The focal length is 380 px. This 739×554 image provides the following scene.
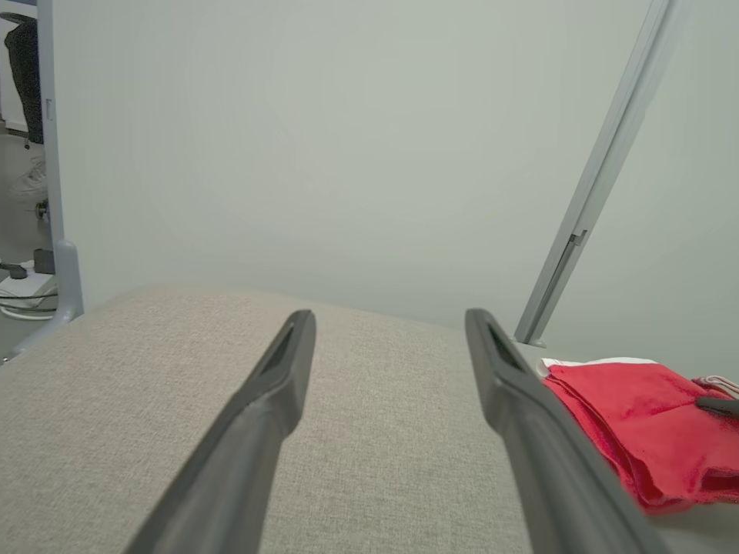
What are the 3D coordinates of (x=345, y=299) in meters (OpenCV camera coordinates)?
(-0.049, 0.048, 0.797)

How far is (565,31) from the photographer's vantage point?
589 mm

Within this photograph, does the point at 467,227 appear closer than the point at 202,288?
No

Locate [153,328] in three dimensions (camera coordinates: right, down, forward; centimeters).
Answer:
(-21.0, 5.1, 38.5)

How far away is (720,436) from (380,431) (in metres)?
0.254

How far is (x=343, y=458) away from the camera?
26.6cm

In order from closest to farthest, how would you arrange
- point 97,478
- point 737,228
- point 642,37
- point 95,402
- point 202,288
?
point 97,478 → point 95,402 → point 202,288 → point 642,37 → point 737,228

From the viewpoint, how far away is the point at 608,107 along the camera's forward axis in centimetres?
63.0

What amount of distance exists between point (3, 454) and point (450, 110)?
68.2 cm

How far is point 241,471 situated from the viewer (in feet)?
0.211

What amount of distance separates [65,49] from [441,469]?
85.8 centimetres

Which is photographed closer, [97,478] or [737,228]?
[97,478]

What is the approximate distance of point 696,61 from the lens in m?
0.587

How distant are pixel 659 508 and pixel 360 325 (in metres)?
0.317

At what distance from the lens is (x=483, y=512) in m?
0.244

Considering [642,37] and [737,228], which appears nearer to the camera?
[642,37]

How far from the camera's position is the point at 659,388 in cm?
30.8

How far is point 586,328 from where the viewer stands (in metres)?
0.805

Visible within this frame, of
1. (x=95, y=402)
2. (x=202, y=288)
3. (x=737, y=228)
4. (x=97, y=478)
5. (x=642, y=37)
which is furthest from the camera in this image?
(x=737, y=228)

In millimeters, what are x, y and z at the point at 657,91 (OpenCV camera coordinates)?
(510, -330, 613)

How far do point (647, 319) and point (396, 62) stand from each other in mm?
744

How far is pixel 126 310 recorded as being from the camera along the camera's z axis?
16.37 inches

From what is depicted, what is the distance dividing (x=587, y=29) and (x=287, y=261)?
677mm
